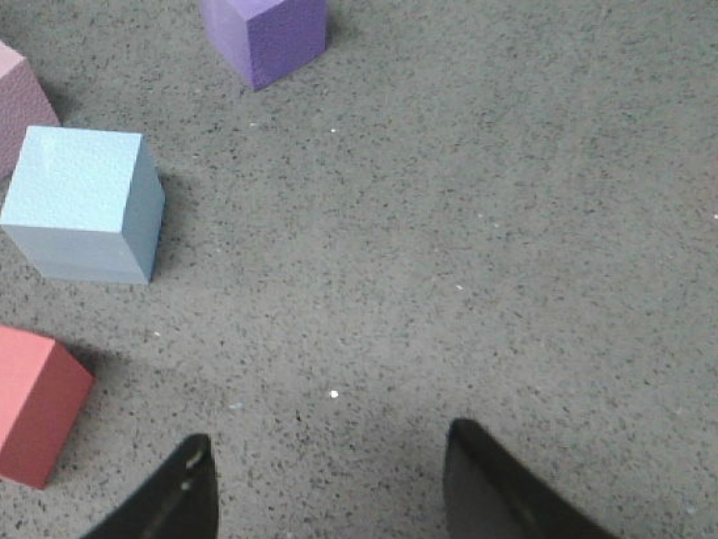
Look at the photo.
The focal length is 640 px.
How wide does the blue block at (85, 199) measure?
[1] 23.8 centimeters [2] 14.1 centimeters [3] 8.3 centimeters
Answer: [3]
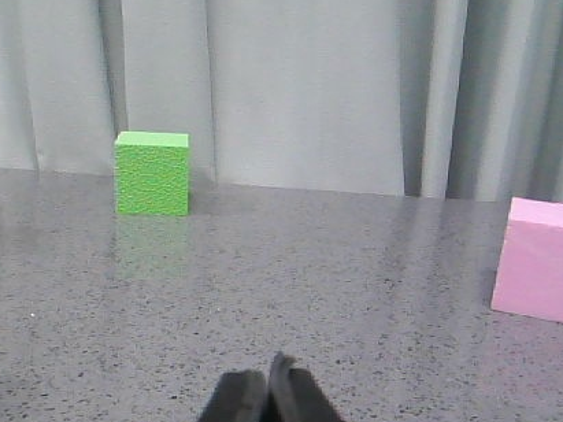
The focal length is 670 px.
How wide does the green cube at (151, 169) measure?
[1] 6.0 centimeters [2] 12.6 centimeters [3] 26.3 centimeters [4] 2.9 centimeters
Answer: [1]
